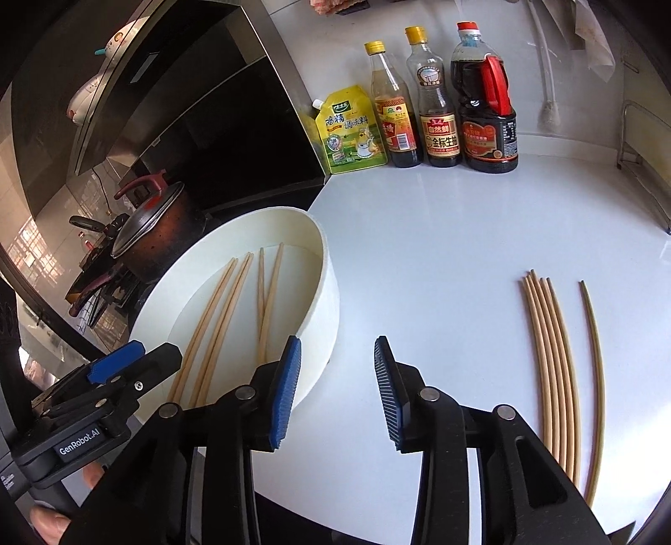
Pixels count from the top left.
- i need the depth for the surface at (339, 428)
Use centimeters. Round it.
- Estimated at 19cm.
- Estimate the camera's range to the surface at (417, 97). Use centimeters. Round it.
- Its depth is about 34cm.
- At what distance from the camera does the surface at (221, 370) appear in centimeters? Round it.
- 25cm, roughly.
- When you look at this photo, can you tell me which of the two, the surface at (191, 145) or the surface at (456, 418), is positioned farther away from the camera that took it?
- Probably the surface at (191, 145).
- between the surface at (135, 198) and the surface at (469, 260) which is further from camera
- Looks like the surface at (135, 198).
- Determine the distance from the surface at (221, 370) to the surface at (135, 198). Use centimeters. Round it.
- roughly 104cm
